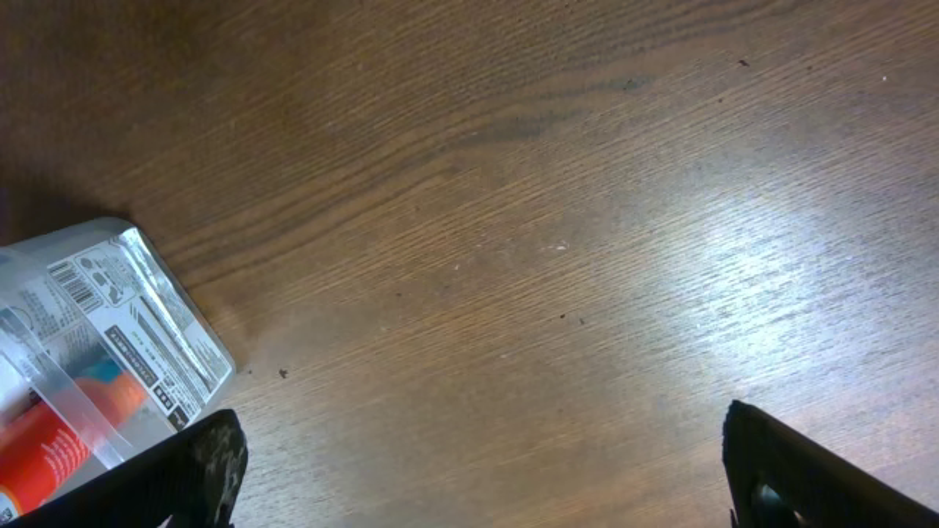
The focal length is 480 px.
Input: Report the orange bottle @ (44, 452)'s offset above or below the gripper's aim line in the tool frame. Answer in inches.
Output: Move 2.3 in down.
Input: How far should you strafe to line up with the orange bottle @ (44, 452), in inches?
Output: About 5.9 in to the left, I think.
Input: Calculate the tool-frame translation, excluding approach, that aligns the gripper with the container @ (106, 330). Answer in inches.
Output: It's 6.0 in to the left and 1.5 in down in the gripper's frame.
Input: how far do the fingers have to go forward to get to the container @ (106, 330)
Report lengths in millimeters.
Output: About 95 mm along the axis.
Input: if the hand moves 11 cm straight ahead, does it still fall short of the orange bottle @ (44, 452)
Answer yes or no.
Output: no
